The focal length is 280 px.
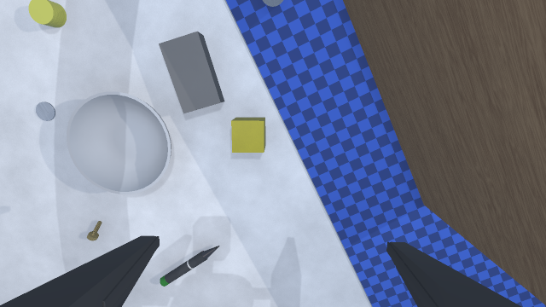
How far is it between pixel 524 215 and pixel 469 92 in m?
0.27

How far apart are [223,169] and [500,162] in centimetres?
56.6

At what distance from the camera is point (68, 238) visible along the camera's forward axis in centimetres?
36.1

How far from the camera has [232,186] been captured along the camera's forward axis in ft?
1.11

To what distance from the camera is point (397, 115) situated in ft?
3.35

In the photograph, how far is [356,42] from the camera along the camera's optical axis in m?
1.05

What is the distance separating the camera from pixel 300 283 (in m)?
0.37

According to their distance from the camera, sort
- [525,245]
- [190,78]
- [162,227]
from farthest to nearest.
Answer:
[525,245], [162,227], [190,78]

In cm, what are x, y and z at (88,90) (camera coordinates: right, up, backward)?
(-20.6, 7.0, -31.7)

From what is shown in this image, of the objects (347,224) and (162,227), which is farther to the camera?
(347,224)

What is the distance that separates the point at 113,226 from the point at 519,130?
64.2cm

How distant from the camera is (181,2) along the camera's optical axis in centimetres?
29.4

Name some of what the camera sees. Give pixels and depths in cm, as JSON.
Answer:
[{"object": "marker", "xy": [187, 266], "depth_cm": 35.2}, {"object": "block", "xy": [192, 72], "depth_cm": 28.8}, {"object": "cap", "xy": [47, 13], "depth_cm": 28.2}, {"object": "coin", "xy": [45, 111], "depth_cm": 32.2}, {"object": "bolt", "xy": [94, 233], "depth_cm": 34.9}, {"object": "cube", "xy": [248, 135], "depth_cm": 29.1}]

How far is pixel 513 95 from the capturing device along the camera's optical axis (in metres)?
0.46

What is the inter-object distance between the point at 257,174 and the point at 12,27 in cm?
30.6

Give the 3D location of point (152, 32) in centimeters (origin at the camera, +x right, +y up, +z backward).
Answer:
(-12.8, 12.8, -30.1)

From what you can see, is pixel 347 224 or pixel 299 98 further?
pixel 347 224

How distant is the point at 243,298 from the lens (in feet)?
1.23
